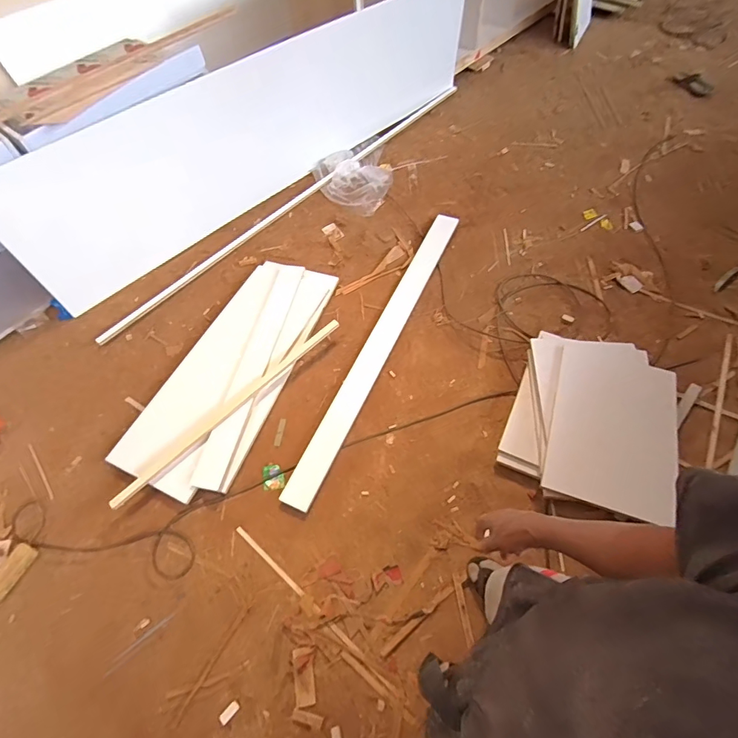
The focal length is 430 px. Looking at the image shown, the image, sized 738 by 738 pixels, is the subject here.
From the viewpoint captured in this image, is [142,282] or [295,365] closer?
[295,365]

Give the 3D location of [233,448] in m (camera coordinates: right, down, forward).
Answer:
(-0.456, 0.269, 1.447)

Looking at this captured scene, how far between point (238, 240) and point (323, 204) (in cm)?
43.8

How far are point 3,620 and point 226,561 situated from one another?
2.095 ft

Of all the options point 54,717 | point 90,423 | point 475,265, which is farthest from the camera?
point 475,265

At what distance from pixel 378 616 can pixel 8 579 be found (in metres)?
1.117

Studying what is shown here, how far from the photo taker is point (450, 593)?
1.207 meters

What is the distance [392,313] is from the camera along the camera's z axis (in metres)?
1.725

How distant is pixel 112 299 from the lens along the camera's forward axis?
1856 millimetres

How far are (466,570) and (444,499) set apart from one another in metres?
0.210

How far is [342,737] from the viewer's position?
41.94 inches

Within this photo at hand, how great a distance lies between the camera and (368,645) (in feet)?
3.826

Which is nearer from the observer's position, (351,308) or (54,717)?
(54,717)

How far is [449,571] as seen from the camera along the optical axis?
123.6 centimetres

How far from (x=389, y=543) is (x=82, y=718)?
3.000 ft

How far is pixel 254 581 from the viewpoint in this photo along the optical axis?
1.269 m

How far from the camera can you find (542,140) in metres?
2.227

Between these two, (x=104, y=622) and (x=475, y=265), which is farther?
(x=475, y=265)

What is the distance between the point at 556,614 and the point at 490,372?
1264 millimetres

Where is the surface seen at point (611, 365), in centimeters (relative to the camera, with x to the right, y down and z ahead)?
(84.3, -1.4, 149.2)

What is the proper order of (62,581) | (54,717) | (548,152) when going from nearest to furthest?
1. (54,717)
2. (62,581)
3. (548,152)

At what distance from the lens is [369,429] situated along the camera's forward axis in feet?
4.840

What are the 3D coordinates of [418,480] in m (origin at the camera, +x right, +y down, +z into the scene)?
(0.161, 0.359, 1.385)
